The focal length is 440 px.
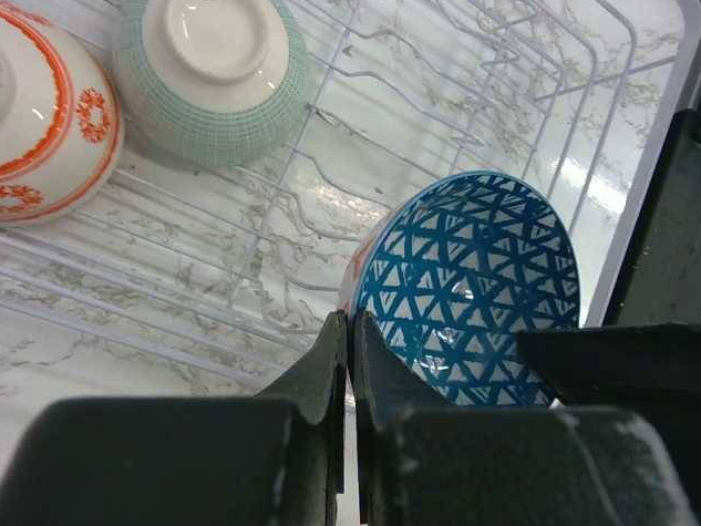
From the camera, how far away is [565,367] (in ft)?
0.599

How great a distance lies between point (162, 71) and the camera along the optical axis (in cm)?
21.2

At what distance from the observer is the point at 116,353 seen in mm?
270

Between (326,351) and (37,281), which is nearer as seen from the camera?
(326,351)

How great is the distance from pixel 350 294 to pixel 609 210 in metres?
0.359

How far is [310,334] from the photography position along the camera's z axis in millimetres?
312

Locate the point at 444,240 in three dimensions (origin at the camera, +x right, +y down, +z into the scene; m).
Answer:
(0.045, -0.010, 0.206)

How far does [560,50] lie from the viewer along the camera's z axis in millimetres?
375

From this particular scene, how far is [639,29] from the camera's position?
0.406 metres

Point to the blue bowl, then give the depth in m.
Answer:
(473, 281), 0.216 m

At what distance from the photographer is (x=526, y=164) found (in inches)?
14.38

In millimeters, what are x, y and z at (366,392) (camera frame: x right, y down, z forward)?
(3, 24, 79)

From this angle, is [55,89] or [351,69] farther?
[351,69]

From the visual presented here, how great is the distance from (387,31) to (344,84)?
5.2cm

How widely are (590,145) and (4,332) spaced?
0.467 metres

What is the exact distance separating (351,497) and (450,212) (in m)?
0.126

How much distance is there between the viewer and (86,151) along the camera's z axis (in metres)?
0.218

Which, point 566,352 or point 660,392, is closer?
point 660,392
